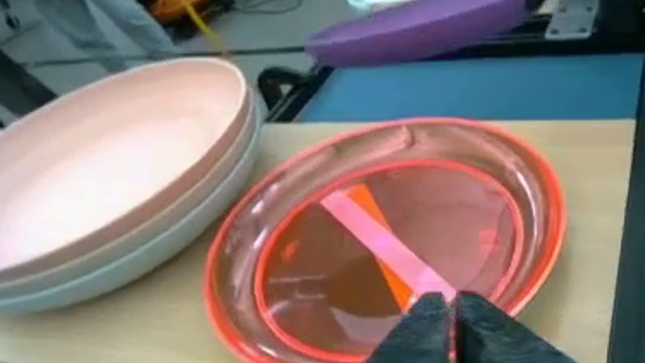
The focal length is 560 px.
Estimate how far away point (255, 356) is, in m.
0.202
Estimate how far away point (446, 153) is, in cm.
27.4
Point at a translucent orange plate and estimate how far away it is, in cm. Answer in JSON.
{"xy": [413, 209], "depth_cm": 25.8}
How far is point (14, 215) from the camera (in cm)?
32.3
